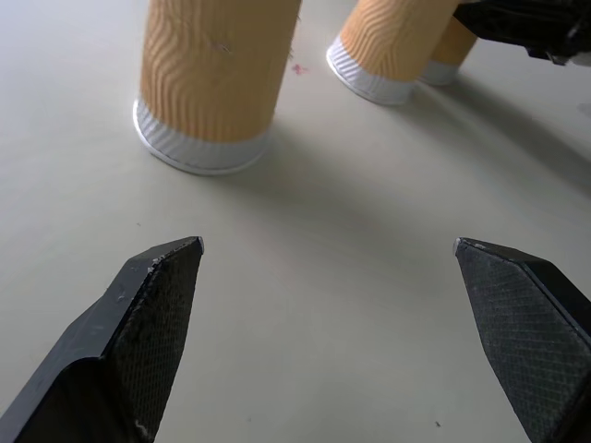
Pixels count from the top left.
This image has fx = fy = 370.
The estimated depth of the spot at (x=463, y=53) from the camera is 300 mm.
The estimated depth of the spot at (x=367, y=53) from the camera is 251 mm.
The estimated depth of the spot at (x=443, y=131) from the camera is 277 mm.
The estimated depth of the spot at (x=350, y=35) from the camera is 257 mm.
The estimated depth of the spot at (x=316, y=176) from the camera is 204 mm.
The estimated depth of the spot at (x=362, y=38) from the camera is 249 mm.
